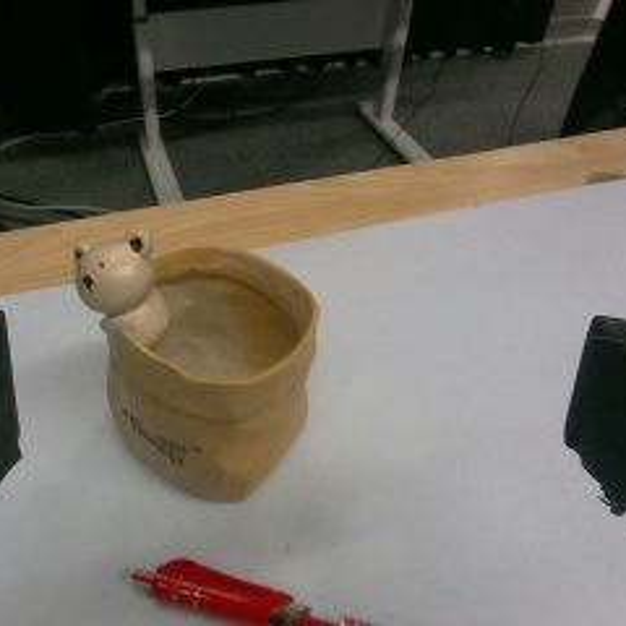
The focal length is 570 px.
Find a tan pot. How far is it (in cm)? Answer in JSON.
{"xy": [204, 387], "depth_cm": 18.2}
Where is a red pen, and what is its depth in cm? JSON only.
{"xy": [186, 582], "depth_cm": 20.0}
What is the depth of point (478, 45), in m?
2.356
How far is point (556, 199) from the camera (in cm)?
39.8
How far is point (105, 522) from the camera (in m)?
0.224
